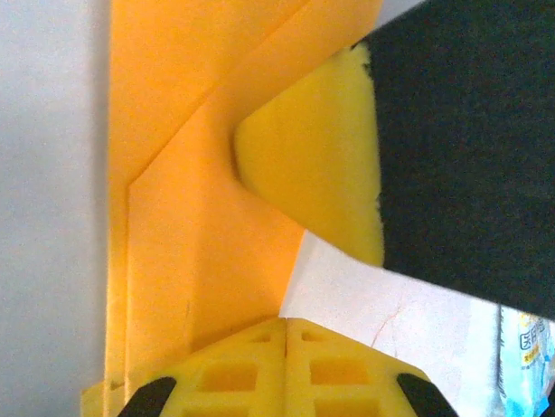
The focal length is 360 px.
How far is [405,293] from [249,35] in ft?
0.36

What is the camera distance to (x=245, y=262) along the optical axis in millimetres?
85

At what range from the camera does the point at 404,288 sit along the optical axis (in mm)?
138

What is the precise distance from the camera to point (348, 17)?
10.1 cm

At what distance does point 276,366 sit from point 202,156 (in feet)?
0.14

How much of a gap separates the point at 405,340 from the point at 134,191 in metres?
0.12

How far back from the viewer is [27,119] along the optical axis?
2.21 inches

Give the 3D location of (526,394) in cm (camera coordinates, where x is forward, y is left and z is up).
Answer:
(21.4, -15.1, -11.3)

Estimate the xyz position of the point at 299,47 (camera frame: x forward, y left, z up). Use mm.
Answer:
(89, -6, 41)

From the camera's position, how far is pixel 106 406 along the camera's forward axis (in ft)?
0.22

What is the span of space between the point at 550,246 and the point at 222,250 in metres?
0.06

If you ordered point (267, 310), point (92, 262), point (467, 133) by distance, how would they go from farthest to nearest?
point (267, 310) > point (92, 262) > point (467, 133)

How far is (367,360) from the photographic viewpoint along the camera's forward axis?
0.07m

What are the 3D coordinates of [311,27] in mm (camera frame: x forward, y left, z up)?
(91, -9, 47)

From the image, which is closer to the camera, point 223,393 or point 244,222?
point 223,393

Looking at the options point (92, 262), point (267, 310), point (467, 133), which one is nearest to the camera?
point (467, 133)

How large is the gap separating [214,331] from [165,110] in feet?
0.16

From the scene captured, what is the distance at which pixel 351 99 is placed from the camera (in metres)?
0.05

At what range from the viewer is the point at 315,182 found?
0.06 m

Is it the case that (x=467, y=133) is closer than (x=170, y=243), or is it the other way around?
(x=467, y=133)

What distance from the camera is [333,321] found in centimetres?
11.1

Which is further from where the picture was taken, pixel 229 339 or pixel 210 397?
pixel 229 339
